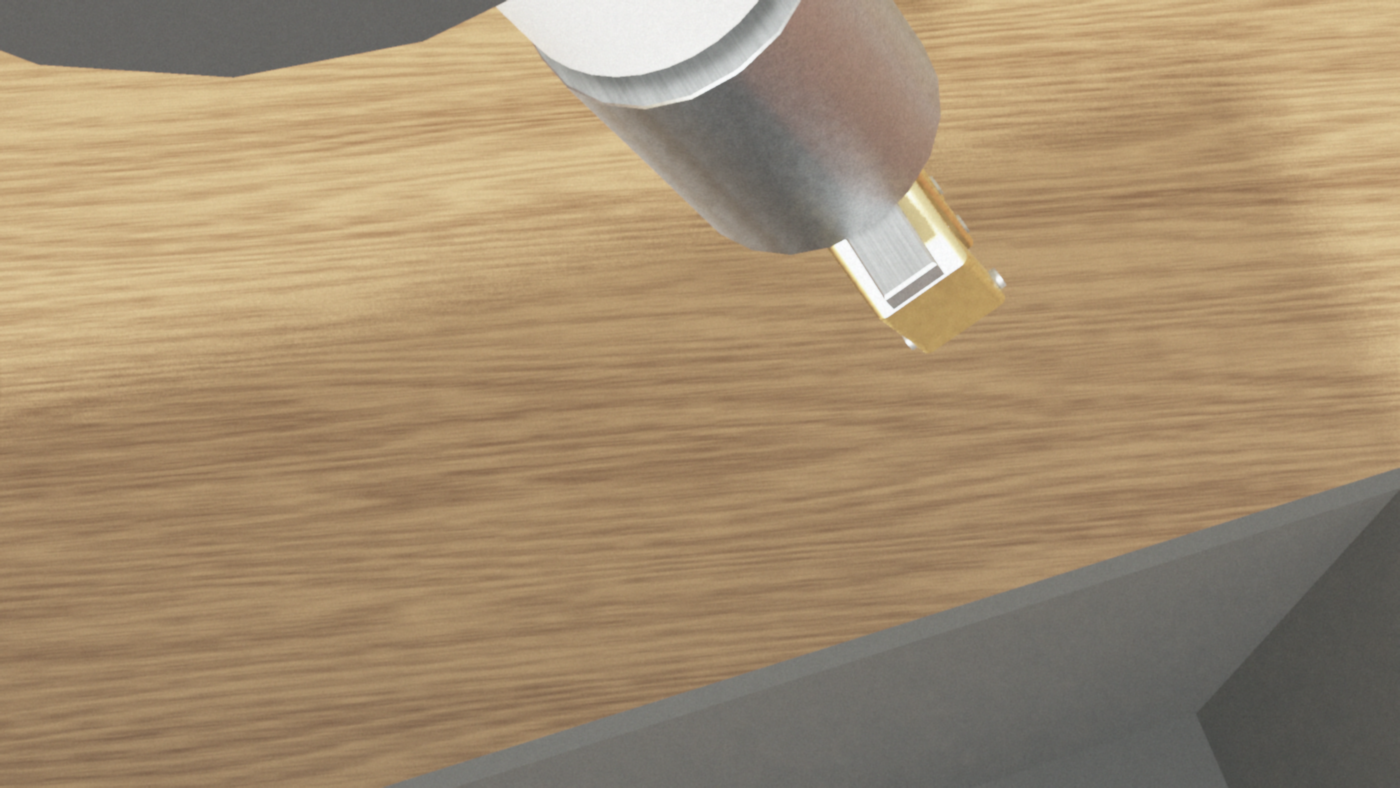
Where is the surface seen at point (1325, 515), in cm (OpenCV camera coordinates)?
(12.7, 2.5, 44.1)

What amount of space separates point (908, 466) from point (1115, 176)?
0.118 meters

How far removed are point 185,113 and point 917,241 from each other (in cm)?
34.3

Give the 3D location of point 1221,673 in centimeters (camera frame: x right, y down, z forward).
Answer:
(13.3, 7.1, 55.3)

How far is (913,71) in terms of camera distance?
0.376m

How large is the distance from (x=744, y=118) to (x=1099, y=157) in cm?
34.4

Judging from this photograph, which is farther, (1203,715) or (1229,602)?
(1203,715)

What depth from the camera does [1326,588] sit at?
1.604 feet

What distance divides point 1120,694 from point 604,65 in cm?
26.4

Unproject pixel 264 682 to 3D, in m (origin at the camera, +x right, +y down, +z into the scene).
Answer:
(-0.118, 0.078, 0.589)

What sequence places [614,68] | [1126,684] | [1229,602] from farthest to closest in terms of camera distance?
[1126,684] → [1229,602] → [614,68]

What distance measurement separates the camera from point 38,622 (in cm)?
59.3

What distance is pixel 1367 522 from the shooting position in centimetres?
45.8

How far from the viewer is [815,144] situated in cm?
35.9

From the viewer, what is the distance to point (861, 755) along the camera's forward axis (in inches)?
19.68

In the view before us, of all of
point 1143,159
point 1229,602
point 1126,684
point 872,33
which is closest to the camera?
point 872,33

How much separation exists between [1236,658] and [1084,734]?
0.047m

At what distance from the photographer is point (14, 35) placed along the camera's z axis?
24.4 cm

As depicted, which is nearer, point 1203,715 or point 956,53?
point 1203,715

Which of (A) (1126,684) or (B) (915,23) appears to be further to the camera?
(B) (915,23)

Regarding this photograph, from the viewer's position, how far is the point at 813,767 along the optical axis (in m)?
0.494

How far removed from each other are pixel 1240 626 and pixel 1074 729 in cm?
6.4

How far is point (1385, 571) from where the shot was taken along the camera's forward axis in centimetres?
45.8
